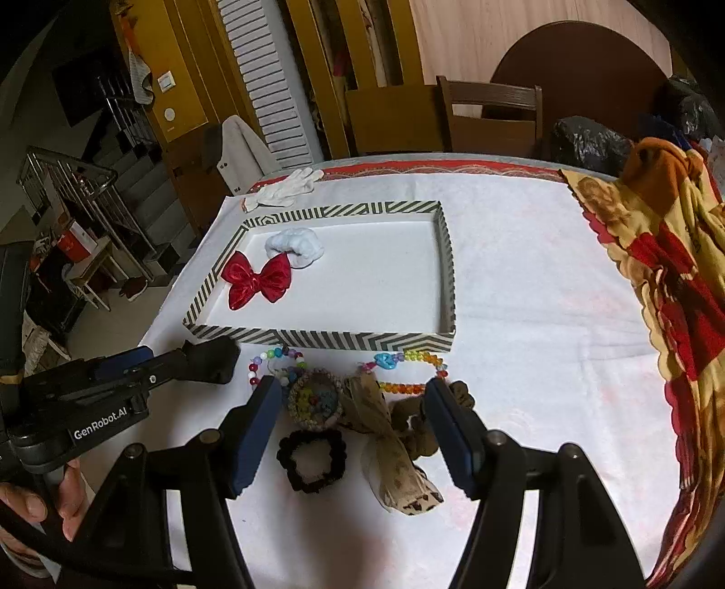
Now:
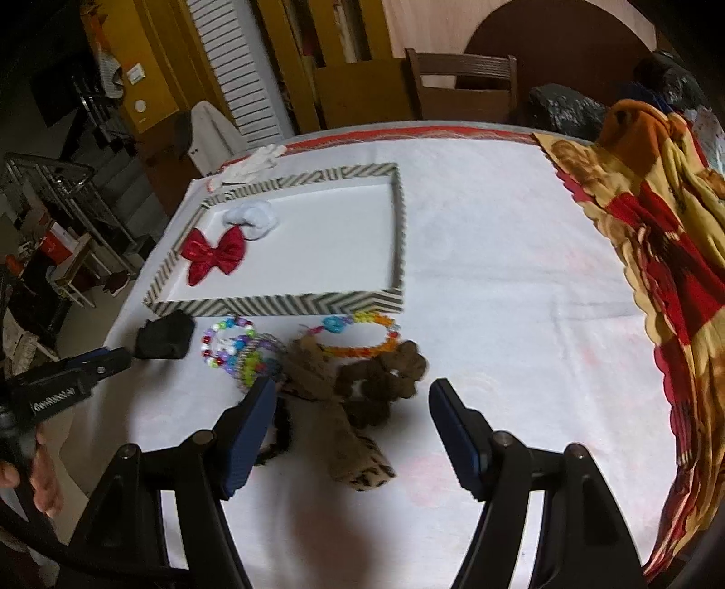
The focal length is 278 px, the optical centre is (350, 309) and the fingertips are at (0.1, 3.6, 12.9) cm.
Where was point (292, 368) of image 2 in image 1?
[349, 402]
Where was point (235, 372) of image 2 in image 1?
[289, 403]
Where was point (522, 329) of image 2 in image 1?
[552, 369]
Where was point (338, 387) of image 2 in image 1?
[394, 422]
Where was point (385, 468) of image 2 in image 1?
[435, 495]
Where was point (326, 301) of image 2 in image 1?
[382, 340]
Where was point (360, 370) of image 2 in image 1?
[413, 406]
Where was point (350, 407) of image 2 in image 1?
[406, 441]
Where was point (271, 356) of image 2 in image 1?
[325, 389]
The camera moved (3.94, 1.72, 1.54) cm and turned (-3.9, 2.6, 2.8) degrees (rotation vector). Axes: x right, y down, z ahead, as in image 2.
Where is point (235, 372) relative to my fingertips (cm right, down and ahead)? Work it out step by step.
In image 1: (289, 403)
Lens distortion: too large to triangulate
Depth by eye ≈ 23.1 cm
Right of the camera ≈ -10.3 cm
Down from the camera ≈ 5.6 cm
Offset = (right, down, depth) - fingertips = (-10.3, 5.6, 23.1) - (0.1, 3.6, 12.9) = (-10.4, 2.0, 10.2) cm
If I closed now, would that point be between the fingertips? no
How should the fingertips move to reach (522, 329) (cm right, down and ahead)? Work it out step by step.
In image 1: (552, 369)
Lens distortion: too large to triangulate
Depth by eye ≈ 21.9 cm
Right of the camera ≈ 15.7 cm
Down from the camera ≈ 1.8 cm
Offset = (right, down, depth) - fingertips = (15.7, 1.8, 21.9) - (0.1, 3.6, 12.9) = (15.6, -1.8, 9.0) cm
If I closed now, would that point be between the fingertips? no
